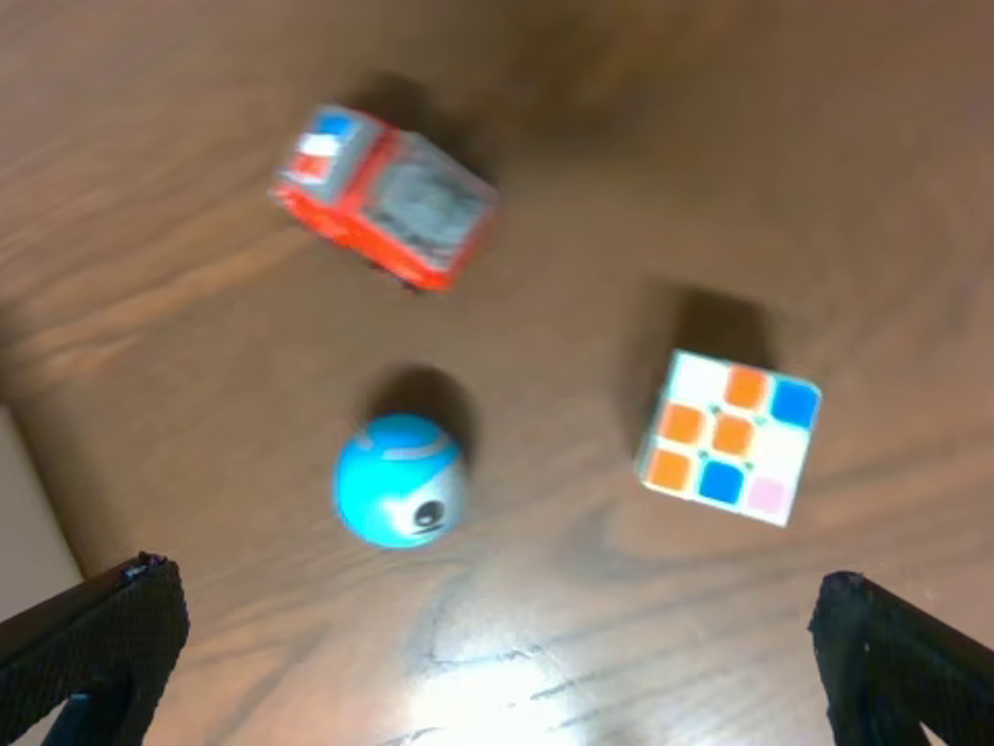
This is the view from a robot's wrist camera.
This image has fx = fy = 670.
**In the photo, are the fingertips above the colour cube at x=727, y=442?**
No.

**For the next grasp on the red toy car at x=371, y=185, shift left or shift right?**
Left.

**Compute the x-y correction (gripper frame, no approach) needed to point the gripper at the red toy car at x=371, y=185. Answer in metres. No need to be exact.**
0.05 m left; 0.03 m up.

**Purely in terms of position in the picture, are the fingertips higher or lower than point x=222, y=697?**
Higher.

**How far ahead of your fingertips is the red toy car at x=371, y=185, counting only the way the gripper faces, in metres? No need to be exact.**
About 0.20 m.

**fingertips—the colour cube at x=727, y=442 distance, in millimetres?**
About 191 mm.

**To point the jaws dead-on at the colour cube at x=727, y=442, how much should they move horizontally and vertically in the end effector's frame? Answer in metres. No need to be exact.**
0.09 m right; 0.06 m down.

